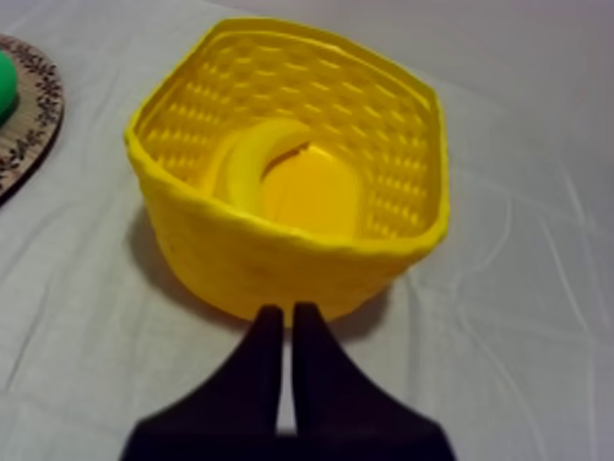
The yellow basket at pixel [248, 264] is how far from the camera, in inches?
roughly 9.0 inches
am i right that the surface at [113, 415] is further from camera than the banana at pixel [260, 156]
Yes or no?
no
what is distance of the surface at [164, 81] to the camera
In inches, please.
roughly 9.9 inches
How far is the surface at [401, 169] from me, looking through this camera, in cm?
roughly 35.9 centimeters
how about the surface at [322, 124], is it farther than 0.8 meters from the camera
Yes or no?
no
